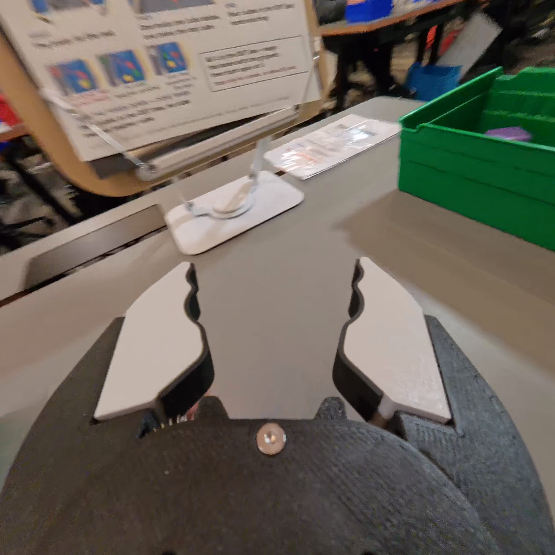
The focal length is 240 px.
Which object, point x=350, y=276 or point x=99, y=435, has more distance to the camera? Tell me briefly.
Point x=350, y=276 is the more distant one.
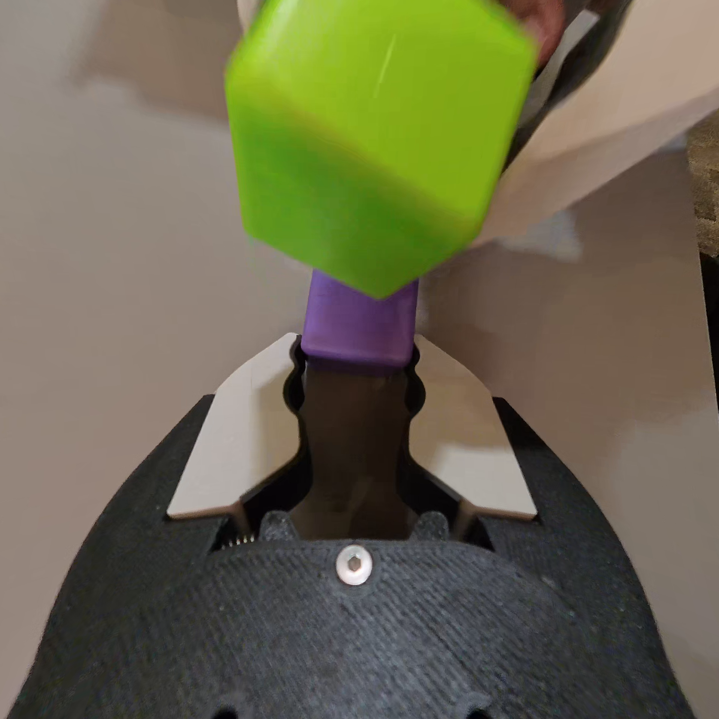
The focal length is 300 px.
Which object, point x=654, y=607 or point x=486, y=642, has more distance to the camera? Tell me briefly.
Point x=654, y=607 is the more distant one.
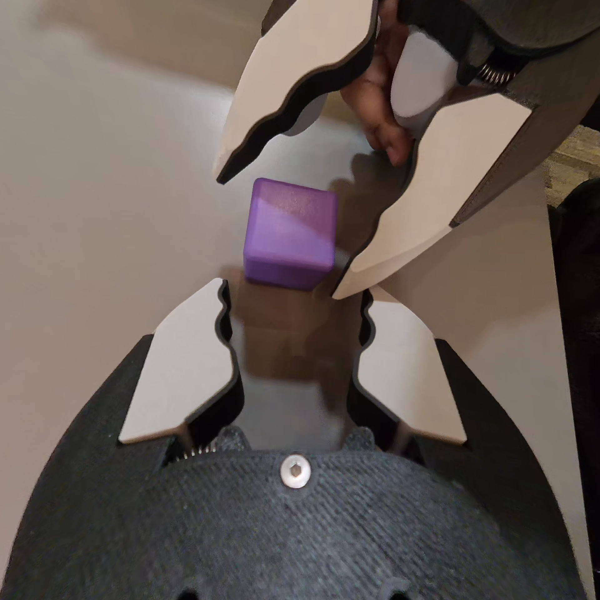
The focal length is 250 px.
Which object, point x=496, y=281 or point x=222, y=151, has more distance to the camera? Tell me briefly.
Point x=496, y=281 is the more distant one.
